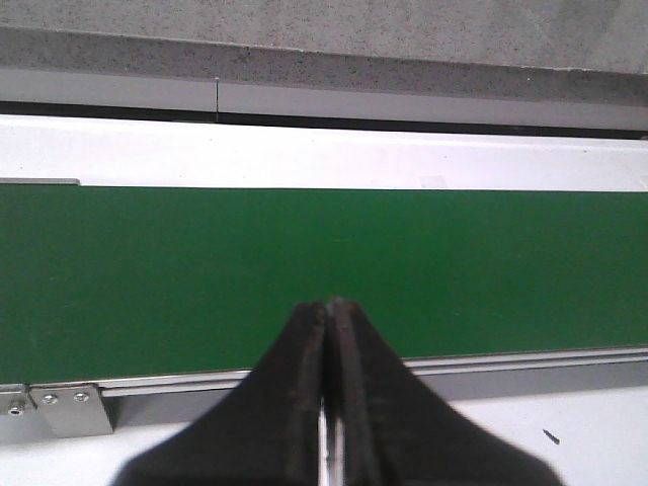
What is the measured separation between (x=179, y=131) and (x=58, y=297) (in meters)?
0.260

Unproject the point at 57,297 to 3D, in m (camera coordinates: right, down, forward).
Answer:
(-0.159, 0.045, 0.298)

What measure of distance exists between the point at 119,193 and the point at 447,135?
1.243ft

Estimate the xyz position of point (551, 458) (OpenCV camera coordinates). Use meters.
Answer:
(0.157, 0.164, 0.346)

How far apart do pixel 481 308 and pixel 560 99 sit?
34.1cm

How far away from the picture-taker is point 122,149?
48.5 cm

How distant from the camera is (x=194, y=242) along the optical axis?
1.119 feet

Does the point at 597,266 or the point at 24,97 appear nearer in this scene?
the point at 597,266

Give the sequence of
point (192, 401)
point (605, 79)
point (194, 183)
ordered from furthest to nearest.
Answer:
1. point (605, 79)
2. point (194, 183)
3. point (192, 401)

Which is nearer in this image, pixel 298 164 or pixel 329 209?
pixel 329 209

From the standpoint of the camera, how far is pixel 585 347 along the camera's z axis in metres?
0.328

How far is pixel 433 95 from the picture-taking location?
1.781ft

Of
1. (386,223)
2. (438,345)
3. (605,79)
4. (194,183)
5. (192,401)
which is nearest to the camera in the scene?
(438,345)

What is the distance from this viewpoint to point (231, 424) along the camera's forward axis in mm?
68

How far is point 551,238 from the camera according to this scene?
0.394 m

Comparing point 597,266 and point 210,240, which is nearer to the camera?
point 210,240

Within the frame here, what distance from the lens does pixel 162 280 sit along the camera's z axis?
31.6 centimetres

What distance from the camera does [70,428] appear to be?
29.7 cm

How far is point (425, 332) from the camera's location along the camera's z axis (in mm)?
319

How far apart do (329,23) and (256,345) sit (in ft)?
1.190

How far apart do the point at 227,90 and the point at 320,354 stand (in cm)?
45.5

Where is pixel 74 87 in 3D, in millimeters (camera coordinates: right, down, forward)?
(-244, -130, 488)
